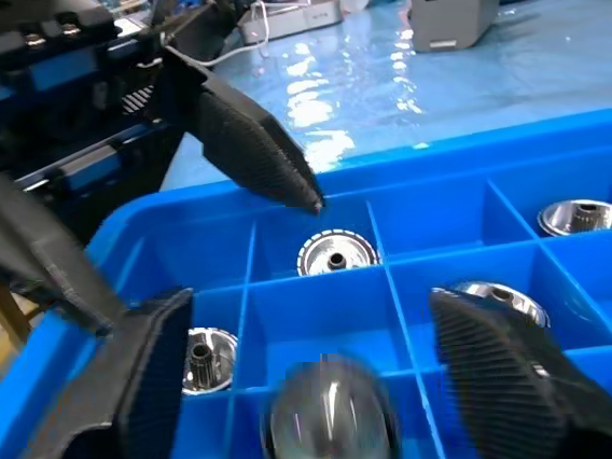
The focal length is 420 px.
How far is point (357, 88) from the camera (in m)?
0.471
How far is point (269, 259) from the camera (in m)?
0.209
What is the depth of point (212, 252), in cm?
21.1
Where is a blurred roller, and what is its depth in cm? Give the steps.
Pixel: (333, 433)
Edges: (268, 449), (390, 417)
Apparent size = sqrt((390 - 268)^2 + (449 - 417)^2) = 126 px
Real size ≈ 3.3 cm
Distance = focal length * real size / apparent size = 420 * 3.3 / 126 = 11.0 cm
